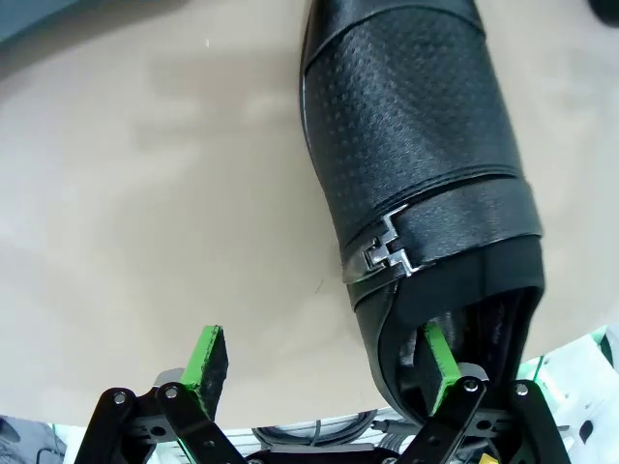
[request] Camera distance of point (429, 137)? Answer in a sentence.
[reply] The depth is 11.4 cm.
[request] What's the depth to point (475, 134)? Answer in a sentence.
[reply] Point (475, 134) sits about 11.3 cm away.
[request] From the viewpoint of this shot, is point (549, 137) under 8 cm away?
[reply] no
